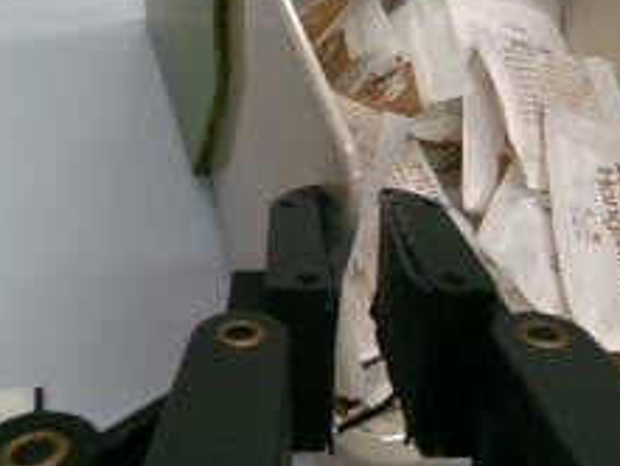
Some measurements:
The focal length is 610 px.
Estimate, in the real 3D scene, the distance from point <394, 26> to point <610, 141>. Use a full sentence.
A straight line from point <394, 26> to point <610, 141> would be 7.3 cm long.
Estimate, in the real 3D scene, the distance from point <464, 200> to point <77, 287>. Use a full sentence.
A straight line from point <464, 200> to point <77, 287> would be 12.5 cm long.
Estimate, in the real 3D scene, the distance from point <74, 388> to point <402, 178>. Use a full sentence.
A straight line from point <74, 388> to point <402, 178> would be 11.2 cm long.
Give me the range from the camera to point <402, 178>. Use a full sentence.
The distance between the lens and point <402, 178> is 16.7 cm.
does point <37, 313> sit closer to the lens than point <464, 200> does
Yes or no?
no
Need depth of point <394, 26> from the camera. Use a full sentence.
Point <394, 26> is at a depth of 18.6 cm.
Point <610, 141> — depth? Use a full sentence.
In camera coordinates, point <610, 141> has a depth of 18.1 cm.
distance camera point <74, 388>
Use a full sentence.
The z-distance from the camera to point <74, 388> is 17.5 cm.
